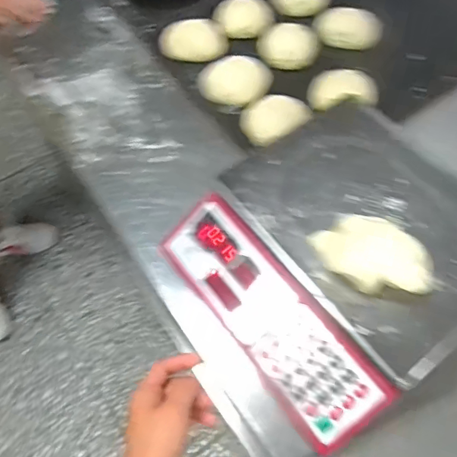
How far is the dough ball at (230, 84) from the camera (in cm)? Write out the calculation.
Edge pixels: (197, 81), (272, 81)
True size ≈ 12.3 cm
Apparent size = 272 − 197 = 75 px
Focal length ≈ 460 px
Depth = focal length × true size ÷ apparent size = 460 × 12.3 ÷ 75 = 75.4 cm
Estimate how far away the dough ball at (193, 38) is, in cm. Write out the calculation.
Edge pixels: (158, 40), (228, 40)
True size ≈ 12.3 cm
Apparent size = 228 − 158 = 70 px
Depth = focal length × true size ÷ apparent size = 460 × 12.3 ÷ 70 = 80.8 cm
